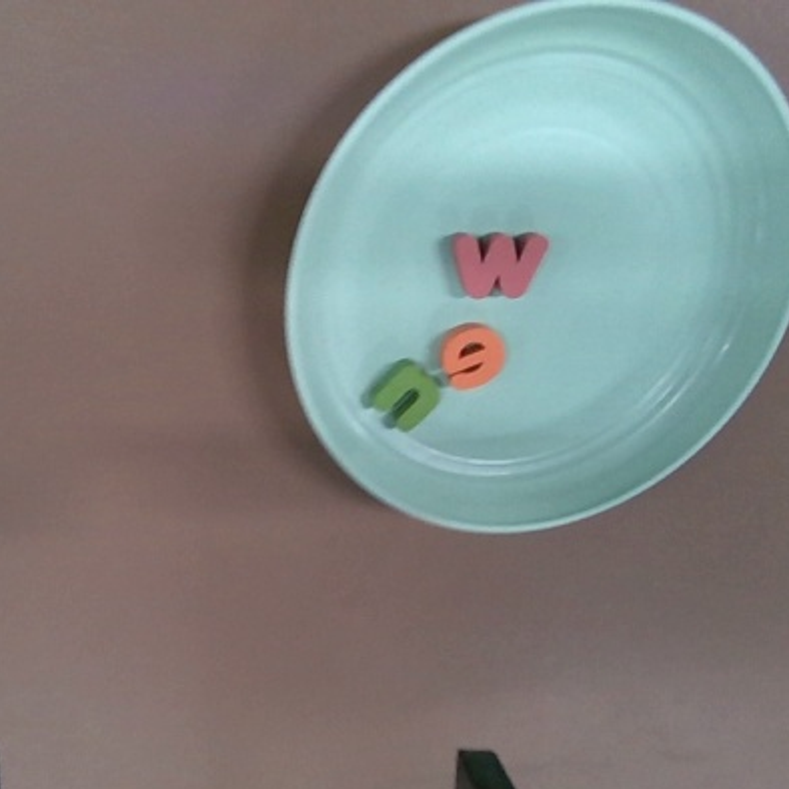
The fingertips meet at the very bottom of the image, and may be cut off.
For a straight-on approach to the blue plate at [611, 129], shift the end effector 13.0 cm right and 17.4 cm up.
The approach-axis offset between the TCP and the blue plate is 13.4 cm.
